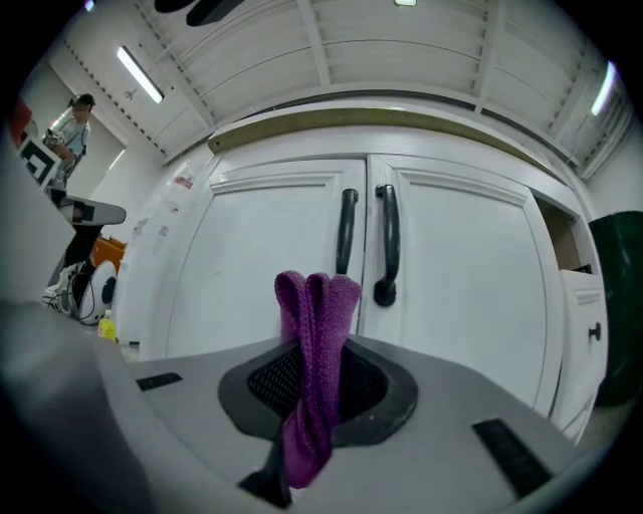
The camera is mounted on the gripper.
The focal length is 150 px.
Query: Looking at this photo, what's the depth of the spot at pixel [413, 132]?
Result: 17.8 cm
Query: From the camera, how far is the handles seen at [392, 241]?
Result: 10.5 cm
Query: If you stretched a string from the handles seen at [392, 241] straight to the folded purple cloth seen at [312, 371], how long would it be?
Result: 10.2 cm
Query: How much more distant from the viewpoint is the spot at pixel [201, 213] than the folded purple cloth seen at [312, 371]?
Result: 12.1 cm
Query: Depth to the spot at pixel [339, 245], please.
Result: 11.8 cm
